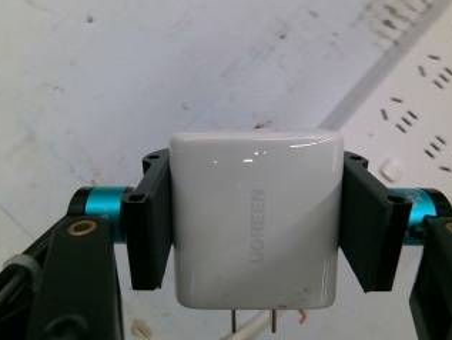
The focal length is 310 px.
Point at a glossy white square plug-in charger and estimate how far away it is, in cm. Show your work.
Pixel: (255, 179)
Edge pixels: (174, 220), (337, 220)
Span in the image = 337 − 174 = 163 px
Actual span ≈ 4.7 cm
Depth = focal length × actual span / span in the image = 310 × 4.7 / 163 = 8.9 cm
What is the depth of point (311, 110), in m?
0.234
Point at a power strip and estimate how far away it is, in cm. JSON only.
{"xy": [431, 122], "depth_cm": 20.7}
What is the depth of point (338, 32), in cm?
24.2
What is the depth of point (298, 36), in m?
0.241
